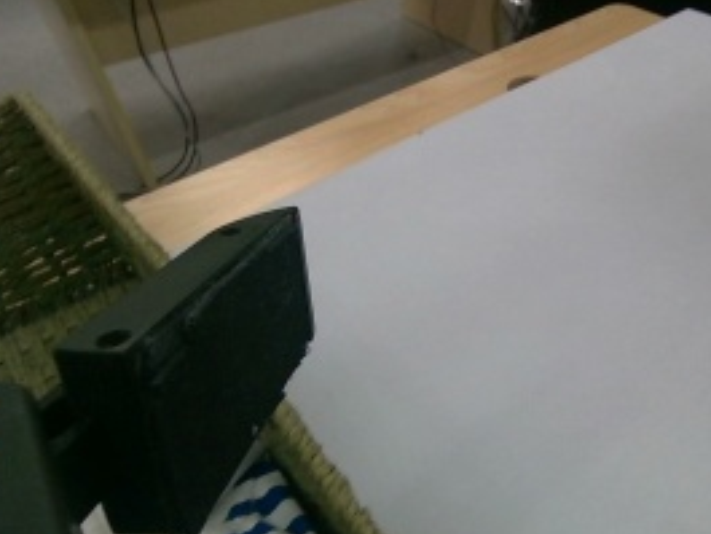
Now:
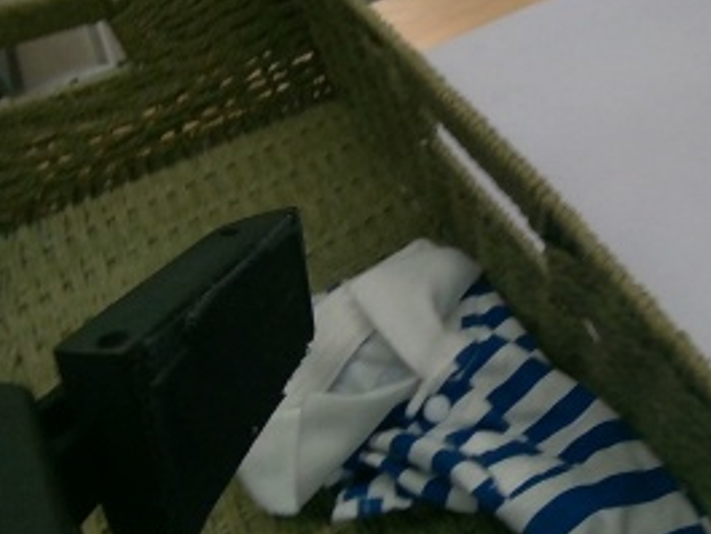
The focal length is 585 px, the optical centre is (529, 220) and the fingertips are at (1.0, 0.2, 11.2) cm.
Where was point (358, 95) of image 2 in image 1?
[146, 274]
